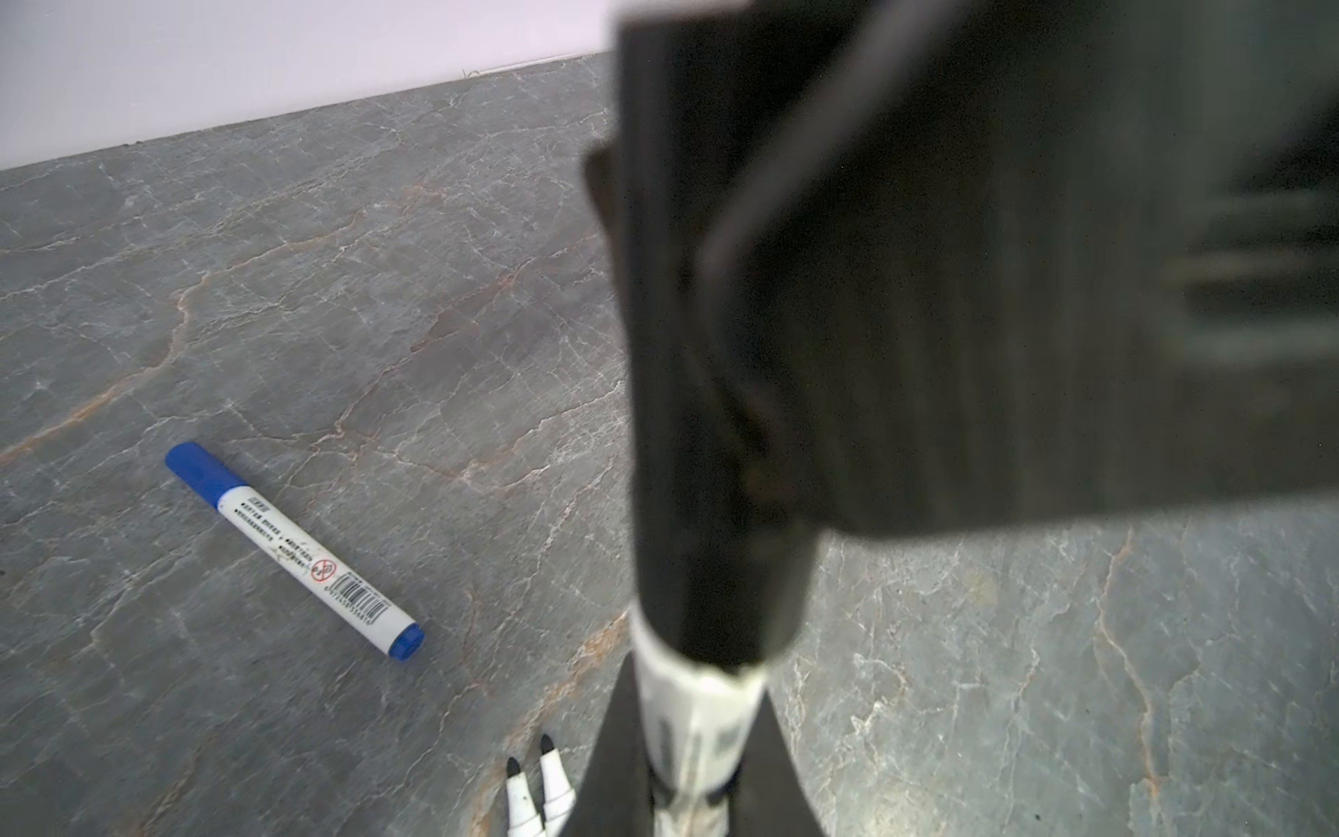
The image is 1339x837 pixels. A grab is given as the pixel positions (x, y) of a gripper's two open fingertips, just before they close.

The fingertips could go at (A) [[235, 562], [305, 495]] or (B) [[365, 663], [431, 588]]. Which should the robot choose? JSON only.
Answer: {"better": "A", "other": "off_balance"}

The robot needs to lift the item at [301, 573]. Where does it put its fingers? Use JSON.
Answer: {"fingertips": [[256, 587], [333, 513]]}

